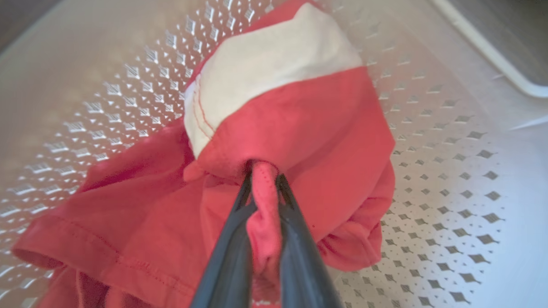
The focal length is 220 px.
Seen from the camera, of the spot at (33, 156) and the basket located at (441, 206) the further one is the spot at (33, 156).
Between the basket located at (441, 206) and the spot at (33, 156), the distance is 14.3in.
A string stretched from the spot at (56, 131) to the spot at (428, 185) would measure 13.4in.
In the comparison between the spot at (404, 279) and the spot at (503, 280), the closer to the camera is the spot at (503, 280).
